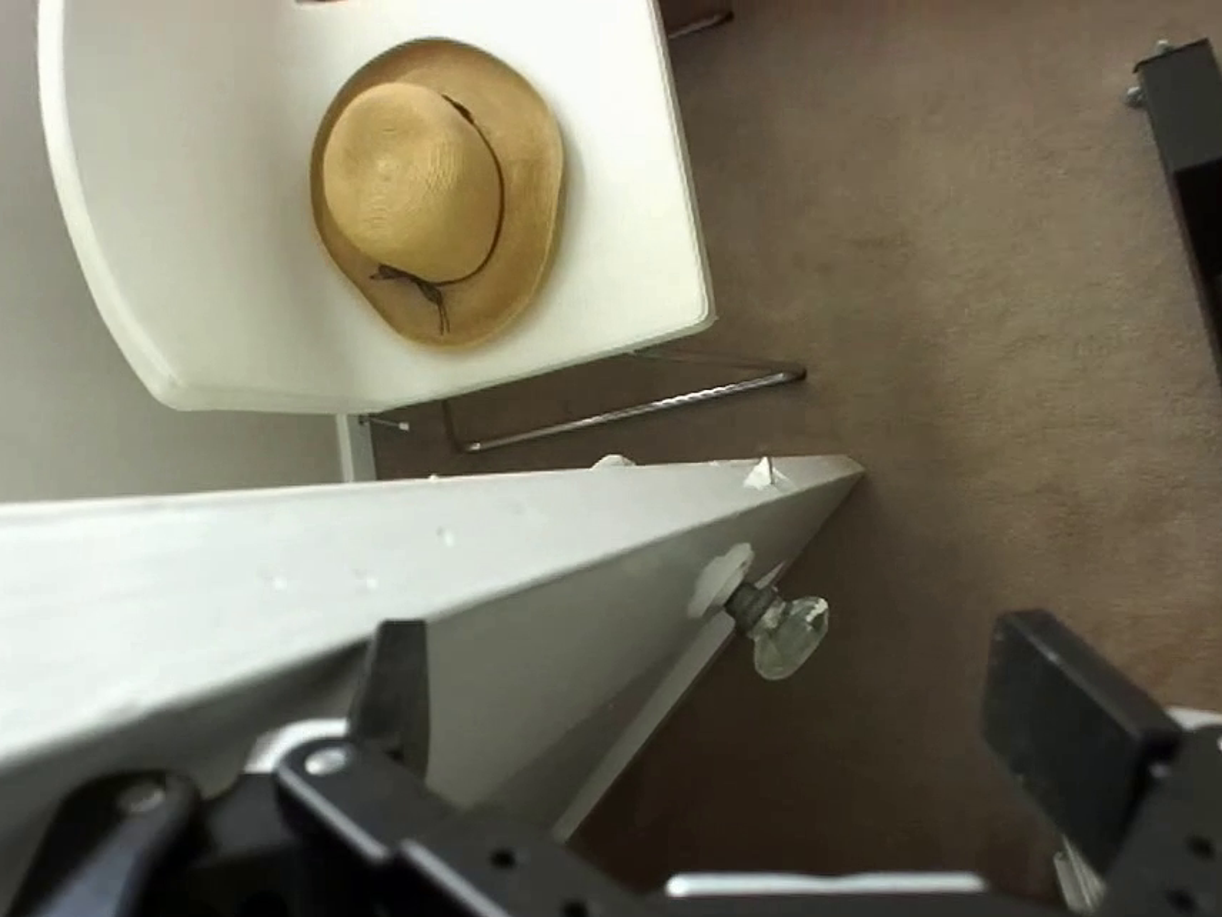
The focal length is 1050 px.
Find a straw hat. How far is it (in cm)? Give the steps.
Location: (434, 152)
Endpoints: (351, 279), (538, 92)
Span in pixels = sqrt((538 - 351)^2 + (279 - 92)^2) = 264 px
True span: about 28.2 cm
Distance from the camera = focal length * true span / span in pixels = 1050 * 28.2 / 264 = 112.2 cm
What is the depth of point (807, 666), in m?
1.56
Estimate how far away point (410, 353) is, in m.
1.17
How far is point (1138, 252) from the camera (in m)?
1.37
